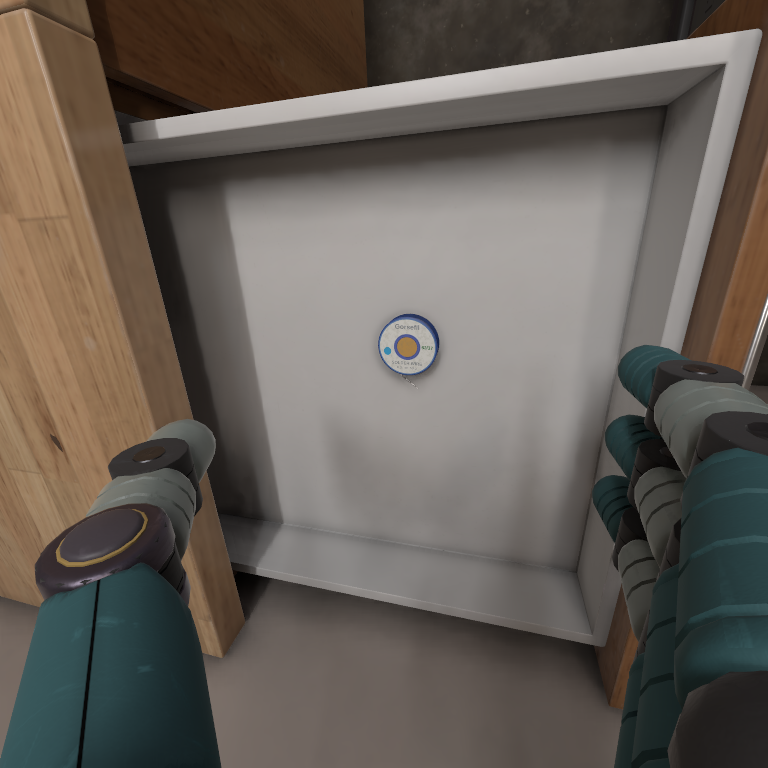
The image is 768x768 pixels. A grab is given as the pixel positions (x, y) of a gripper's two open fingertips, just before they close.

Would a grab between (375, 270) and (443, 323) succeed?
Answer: No

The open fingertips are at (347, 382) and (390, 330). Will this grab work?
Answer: No

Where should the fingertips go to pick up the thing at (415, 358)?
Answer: [[376, 318], [443, 367]]

